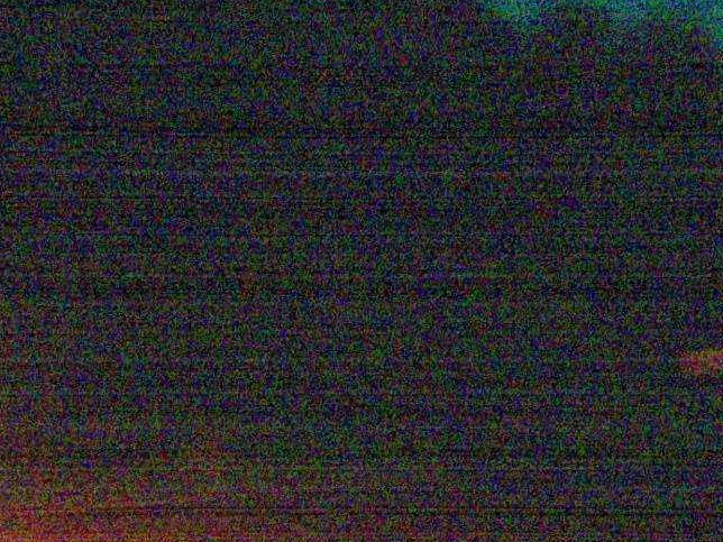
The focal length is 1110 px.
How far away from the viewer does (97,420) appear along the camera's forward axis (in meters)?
17.4

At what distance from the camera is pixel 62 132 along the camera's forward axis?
990 inches

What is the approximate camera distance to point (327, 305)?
984 inches

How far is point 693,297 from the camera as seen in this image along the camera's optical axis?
34.9 meters

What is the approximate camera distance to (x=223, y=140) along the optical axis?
89.7ft

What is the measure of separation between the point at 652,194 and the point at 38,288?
20730mm

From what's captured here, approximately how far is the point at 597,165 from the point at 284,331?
15.6 m

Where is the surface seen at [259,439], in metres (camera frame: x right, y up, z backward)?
(-1.56, -2.50, -17.11)

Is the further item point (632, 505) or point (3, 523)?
point (632, 505)

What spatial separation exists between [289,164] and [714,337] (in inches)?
564

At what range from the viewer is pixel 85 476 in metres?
14.1

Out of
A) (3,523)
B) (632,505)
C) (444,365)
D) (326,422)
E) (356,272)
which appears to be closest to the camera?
(3,523)

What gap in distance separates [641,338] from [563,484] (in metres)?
15.8

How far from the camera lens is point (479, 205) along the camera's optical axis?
31.6 metres

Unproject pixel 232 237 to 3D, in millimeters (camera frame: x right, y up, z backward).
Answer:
(-2911, 710, -25576)

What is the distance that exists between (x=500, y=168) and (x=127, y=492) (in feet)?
66.9

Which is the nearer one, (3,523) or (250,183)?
(3,523)

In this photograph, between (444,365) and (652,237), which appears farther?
(652,237)

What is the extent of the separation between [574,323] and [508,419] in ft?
29.0

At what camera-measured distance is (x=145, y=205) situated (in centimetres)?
2509

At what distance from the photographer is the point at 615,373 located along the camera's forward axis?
1104 inches

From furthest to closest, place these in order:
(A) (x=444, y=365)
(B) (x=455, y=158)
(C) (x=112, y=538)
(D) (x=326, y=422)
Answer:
1. (B) (x=455, y=158)
2. (A) (x=444, y=365)
3. (D) (x=326, y=422)
4. (C) (x=112, y=538)

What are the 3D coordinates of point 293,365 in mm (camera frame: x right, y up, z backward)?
(-1361, -1834, -22310)
